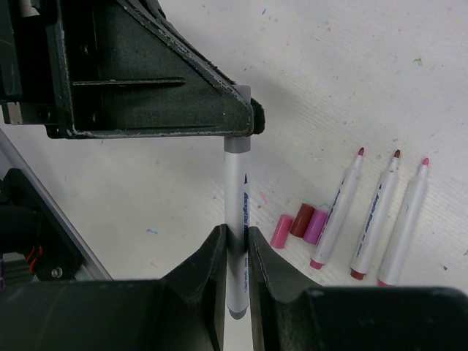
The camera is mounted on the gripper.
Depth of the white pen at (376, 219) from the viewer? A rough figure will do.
~233 mm
